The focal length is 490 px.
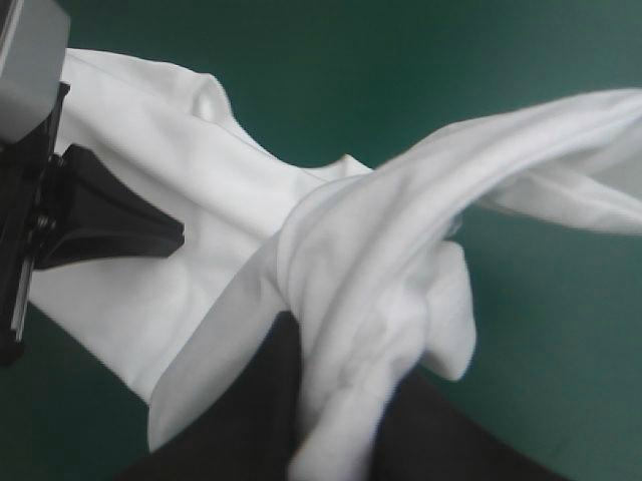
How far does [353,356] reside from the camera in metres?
0.095

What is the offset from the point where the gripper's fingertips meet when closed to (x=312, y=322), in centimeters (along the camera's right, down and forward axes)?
(-0.3, -0.9, -1.3)

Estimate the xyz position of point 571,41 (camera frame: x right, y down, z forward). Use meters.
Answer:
(0.148, -0.103, 0.294)

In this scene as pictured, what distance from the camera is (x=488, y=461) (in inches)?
2.45

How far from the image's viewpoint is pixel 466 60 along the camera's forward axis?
1.010ft

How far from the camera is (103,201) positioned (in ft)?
0.707

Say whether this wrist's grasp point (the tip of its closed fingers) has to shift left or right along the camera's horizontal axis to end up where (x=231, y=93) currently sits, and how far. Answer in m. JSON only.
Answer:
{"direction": "left", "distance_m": 0.063}

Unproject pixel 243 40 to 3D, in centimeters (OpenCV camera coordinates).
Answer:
(-5.5, -12.7, 35.7)

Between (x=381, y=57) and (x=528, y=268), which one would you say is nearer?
(x=528, y=268)

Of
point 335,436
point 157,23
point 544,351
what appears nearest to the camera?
point 335,436

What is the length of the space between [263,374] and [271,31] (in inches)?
12.19

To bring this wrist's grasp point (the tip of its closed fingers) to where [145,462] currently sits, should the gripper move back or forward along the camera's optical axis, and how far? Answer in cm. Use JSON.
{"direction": "back", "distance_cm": 5.9}

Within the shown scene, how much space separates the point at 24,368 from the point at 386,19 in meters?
0.331

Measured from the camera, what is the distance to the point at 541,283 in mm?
262

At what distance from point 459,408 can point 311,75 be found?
0.222 meters

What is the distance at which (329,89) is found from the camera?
327 millimetres

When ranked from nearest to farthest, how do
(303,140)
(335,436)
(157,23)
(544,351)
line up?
1. (335,436)
2. (544,351)
3. (303,140)
4. (157,23)

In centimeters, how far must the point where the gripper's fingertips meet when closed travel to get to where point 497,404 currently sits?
16.7

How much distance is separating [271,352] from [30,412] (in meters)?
0.298

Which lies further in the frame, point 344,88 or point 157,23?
point 157,23

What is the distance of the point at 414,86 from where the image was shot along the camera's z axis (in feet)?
1.024

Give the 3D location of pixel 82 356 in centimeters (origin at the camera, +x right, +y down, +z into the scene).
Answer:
(-15.1, 8.9, 31.9)

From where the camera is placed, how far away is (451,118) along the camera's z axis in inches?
11.81

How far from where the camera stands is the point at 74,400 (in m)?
0.311

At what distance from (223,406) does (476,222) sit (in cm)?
22.6

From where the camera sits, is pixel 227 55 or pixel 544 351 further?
pixel 227 55
